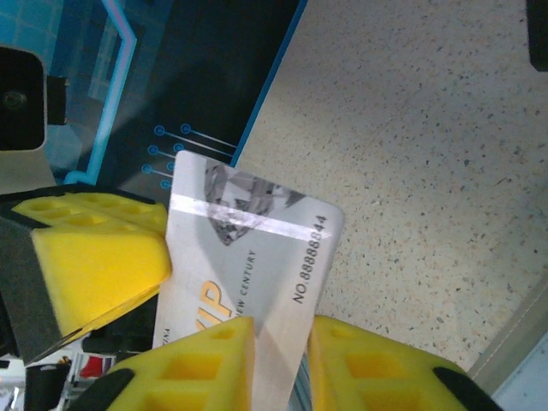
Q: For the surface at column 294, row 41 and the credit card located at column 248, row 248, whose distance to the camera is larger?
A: the surface at column 294, row 41
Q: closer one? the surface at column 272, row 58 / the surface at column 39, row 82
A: the surface at column 39, row 82
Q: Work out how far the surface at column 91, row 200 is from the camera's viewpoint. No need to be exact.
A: 14 centimetres
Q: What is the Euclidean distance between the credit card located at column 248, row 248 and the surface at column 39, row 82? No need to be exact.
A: 13 centimetres
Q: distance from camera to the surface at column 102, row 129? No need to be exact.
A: 53 centimetres
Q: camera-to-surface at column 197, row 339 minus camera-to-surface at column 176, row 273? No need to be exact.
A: -3 centimetres
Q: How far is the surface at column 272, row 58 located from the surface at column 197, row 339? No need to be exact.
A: 57 centimetres
